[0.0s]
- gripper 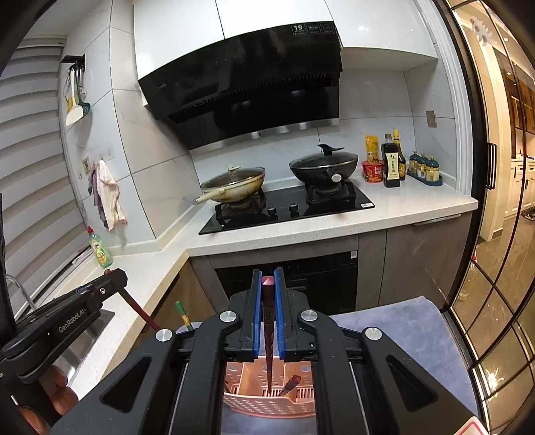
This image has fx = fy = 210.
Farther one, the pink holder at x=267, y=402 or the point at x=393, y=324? The point at x=393, y=324
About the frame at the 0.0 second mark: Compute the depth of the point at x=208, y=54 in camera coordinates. 61.3cm
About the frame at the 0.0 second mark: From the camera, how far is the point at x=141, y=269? 71.8cm
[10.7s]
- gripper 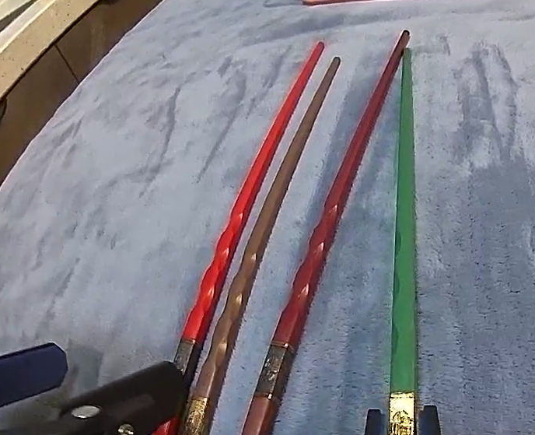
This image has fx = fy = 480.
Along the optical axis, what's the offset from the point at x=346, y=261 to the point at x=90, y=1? 37.4cm
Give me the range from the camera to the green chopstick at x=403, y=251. 16.2cm
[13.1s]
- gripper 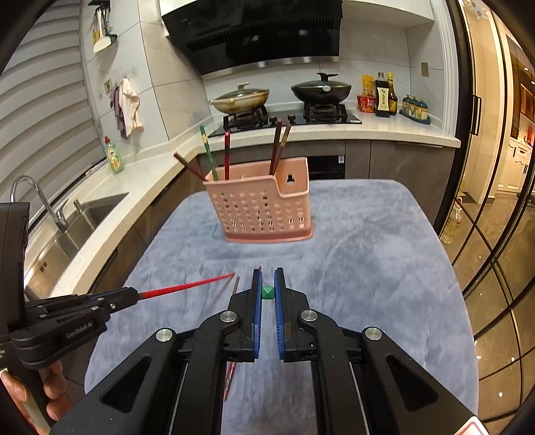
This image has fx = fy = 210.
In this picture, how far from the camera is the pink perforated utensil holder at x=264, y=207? 36.8cm
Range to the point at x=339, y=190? 51.7cm
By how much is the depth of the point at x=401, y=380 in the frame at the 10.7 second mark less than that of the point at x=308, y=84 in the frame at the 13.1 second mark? 73.3cm
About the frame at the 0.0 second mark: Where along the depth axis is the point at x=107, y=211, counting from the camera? 70.1cm
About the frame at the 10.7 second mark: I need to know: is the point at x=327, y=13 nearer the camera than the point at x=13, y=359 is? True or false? False
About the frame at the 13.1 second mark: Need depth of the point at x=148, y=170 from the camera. 77.5cm
